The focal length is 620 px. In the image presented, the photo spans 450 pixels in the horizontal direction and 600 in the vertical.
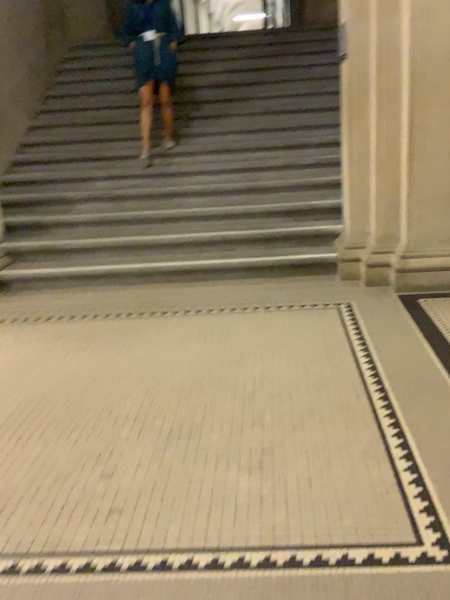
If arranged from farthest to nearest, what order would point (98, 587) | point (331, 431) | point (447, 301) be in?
1. point (447, 301)
2. point (331, 431)
3. point (98, 587)

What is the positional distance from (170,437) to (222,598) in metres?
0.93

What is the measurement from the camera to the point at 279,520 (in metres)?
2.09

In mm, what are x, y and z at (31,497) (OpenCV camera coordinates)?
(-706, 722, 2316)

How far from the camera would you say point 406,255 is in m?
4.25

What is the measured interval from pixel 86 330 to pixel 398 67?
106 inches

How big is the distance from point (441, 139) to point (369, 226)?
78cm

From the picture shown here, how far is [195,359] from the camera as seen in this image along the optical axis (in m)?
3.45

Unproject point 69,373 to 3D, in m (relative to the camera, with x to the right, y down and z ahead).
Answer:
(-0.85, 0.40, 3.41)

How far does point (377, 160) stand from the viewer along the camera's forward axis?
4.26 meters

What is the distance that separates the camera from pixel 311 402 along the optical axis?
2848 mm

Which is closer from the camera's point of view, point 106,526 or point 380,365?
point 106,526

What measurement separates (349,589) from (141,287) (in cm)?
326

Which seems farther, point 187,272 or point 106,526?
point 187,272

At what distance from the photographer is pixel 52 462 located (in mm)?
2530

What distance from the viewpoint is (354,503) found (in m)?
2.14

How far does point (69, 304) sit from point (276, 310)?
1511mm

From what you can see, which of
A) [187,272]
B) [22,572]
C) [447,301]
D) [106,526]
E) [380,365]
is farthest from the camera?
[187,272]

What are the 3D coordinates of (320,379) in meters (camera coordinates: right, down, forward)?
(0.47, 0.39, 3.07)

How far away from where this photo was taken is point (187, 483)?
2338 millimetres

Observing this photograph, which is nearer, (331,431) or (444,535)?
(444,535)

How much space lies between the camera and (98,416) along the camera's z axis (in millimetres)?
2873

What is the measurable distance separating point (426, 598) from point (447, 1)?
3.44 metres
